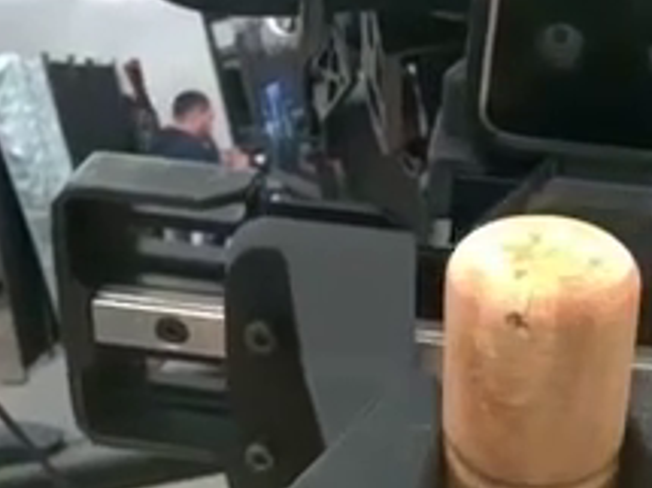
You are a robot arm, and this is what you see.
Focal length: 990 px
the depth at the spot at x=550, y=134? The spot at x=550, y=134 sits 7 inches from the camera.
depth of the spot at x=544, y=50 The distance from the camera to the spot at x=544, y=50 is 6 inches.
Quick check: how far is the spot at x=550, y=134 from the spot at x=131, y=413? distance from the spot at x=550, y=134 to the spot at x=131, y=413 is roughly 4 inches
